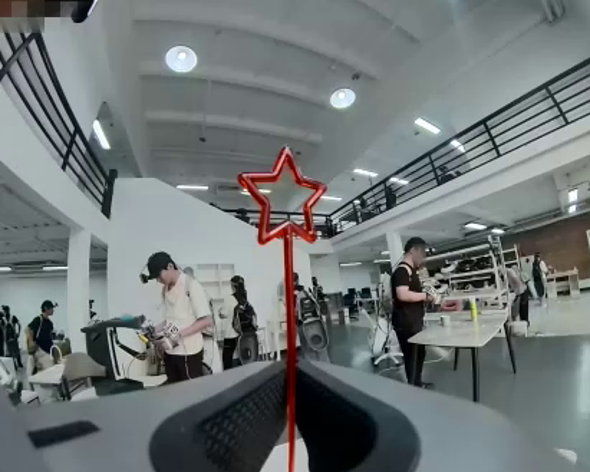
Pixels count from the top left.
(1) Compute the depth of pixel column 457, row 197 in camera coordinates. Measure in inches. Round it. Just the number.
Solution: 133
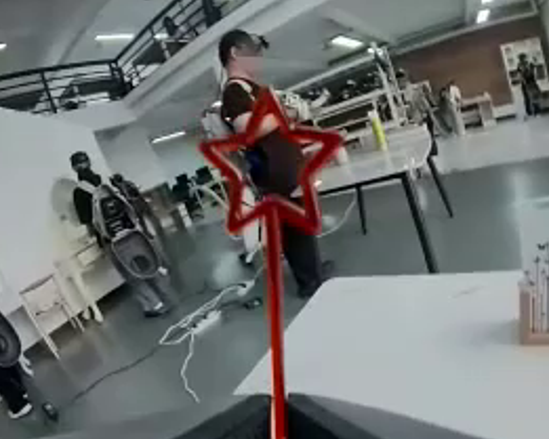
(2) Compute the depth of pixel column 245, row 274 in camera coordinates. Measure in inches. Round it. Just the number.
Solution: 108
